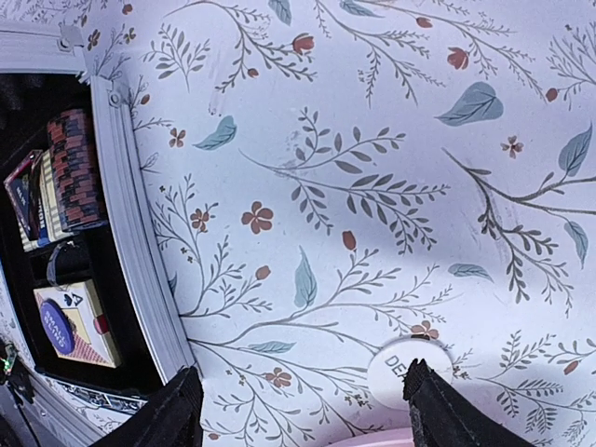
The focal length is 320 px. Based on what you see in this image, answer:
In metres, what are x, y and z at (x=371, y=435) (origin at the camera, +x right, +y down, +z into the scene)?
(0.040, 0.120, 0.148)

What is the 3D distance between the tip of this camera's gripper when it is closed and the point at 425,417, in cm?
4.0

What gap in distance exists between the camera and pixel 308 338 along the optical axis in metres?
0.165

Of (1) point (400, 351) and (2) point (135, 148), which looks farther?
(2) point (135, 148)

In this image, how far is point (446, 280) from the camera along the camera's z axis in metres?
0.141

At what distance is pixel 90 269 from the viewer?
0.181m

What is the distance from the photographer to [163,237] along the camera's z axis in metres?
0.182

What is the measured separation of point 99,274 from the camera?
183mm

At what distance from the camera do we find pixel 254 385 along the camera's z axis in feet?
0.589

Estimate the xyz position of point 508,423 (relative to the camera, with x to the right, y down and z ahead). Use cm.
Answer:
(12.9, 12.4, 13.8)

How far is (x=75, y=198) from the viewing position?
0.147 m

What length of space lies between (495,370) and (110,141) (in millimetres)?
252

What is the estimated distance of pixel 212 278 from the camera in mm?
176

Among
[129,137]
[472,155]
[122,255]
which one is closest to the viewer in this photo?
[472,155]

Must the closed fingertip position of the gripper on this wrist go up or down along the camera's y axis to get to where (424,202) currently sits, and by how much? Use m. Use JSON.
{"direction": "up", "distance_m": 0.061}

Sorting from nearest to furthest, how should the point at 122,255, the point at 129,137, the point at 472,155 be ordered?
the point at 472,155 → the point at 122,255 → the point at 129,137

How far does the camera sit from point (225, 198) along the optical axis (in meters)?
0.167

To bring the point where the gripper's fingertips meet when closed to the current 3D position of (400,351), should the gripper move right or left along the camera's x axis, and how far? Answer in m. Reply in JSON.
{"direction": "right", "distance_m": 0.051}

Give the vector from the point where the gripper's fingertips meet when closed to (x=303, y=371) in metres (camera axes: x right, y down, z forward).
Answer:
(0.001, 0.033, 0.075)

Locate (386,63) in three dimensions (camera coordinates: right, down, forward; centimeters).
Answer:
(4.1, -7.6, 13.5)

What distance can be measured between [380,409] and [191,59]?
0.232 m

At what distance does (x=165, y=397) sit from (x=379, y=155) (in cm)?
12.9

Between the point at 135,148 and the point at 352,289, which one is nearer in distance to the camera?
the point at 352,289

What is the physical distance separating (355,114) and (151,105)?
0.124 meters

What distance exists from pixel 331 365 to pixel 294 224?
8.1cm

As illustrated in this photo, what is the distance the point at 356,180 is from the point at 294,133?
3.8cm
